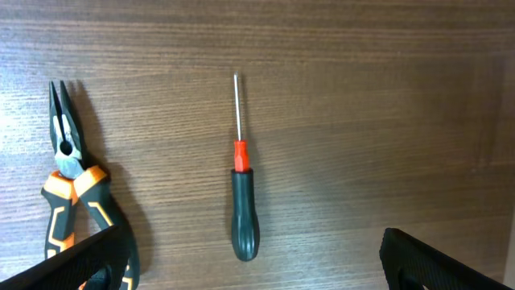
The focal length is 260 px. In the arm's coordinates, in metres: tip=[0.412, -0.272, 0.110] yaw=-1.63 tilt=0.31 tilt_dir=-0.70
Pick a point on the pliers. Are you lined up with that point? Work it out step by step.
Pliers: pixel (79, 182)
Going straight down, the gripper lands at: (227, 161)
Offset right in the image: about -0.105 m
Offset up in the image: about -0.007 m
Image right, in the arm's axes = (cos(yaw), sin(yaw)) = (cos(-1.63), sin(-1.63)) = (-0.059, -0.998)
Image up, in the arm's axes = (-sin(yaw), cos(yaw)) = (0.998, -0.059)
Move = offset right * image right + offset up * image up = -0.105 * (-0.059, -0.998) + (-0.007) * (0.998, -0.059) = (-0.001, 0.105) m
Goal = tip + move = (0.412, -0.272) + (-0.001, 0.105) = (0.411, -0.167) m
Distance to move = sqrt((-0.001)^2 + 0.105^2) = 0.105 m
Lined up (within 0.02 m)? 0.105 >= 0.02, so no
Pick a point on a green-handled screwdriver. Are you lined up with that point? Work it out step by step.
Green-handled screwdriver: pixel (245, 225)
Going straight down, the gripper lands at: (227, 161)
Offset right in the image: about 0.012 m
Offset up in the image: about -0.048 m
Image right, in the arm's axes = (cos(yaw), sin(yaw)) = (cos(-1.63), sin(-1.63)) = (-0.059, -0.998)
Image up, in the arm's axes = (-sin(yaw), cos(yaw)) = (0.998, -0.059)
Move = offset right * image right + offset up * image up = 0.012 * (-0.059, -0.998) + (-0.048) * (0.998, -0.059) = (-0.049, -0.009) m
Goal = tip + move = (0.412, -0.272) + (-0.049, -0.009) = (0.363, -0.281) m
Distance to move = sqrt((-0.049)^2 + (-0.009)^2) = 0.050 m
Lined up (within 0.02 m)? 0.050 >= 0.02, so no
